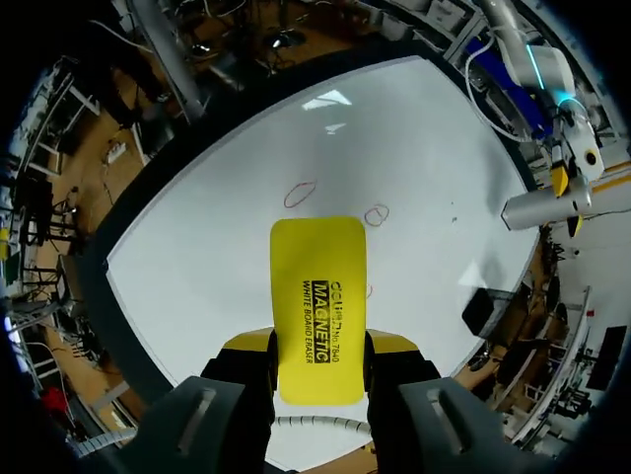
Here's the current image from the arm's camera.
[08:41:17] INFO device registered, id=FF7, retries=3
Question: Camera-wise, the eraser near (316, 297) or the spot at pixel (356, 149), which is closer? Answer in a sentence.
Answer: Of the two, the eraser near (316, 297) and the spot at pixel (356, 149), the one nearest the camera is the eraser near (316, 297).

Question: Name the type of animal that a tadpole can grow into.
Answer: A frog or toad

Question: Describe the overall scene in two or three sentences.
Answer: A gripper holds a yellow magnetic whiteboard eraser above a white surface with a few reddish loops drawn on it. Another robot arm with glowing blue lights is at the upper right. Around the surface is a cluttered room with a brown floor, furniture and equipment.

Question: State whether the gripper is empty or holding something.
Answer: Holding something

Question: Estimate the real-world distance between the spot at pixel (241, 147) and the eraser near (316, 297). I need it in meters. No need to be exact. Answer in a sentence.
Answer: The direct distance between the spot at pixel (241, 147) and the eraser near (316, 297) works out to 0.27 metres.

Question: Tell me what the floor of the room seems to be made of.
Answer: The floor looks like wood or a wood-look material.

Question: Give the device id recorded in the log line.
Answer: FF7

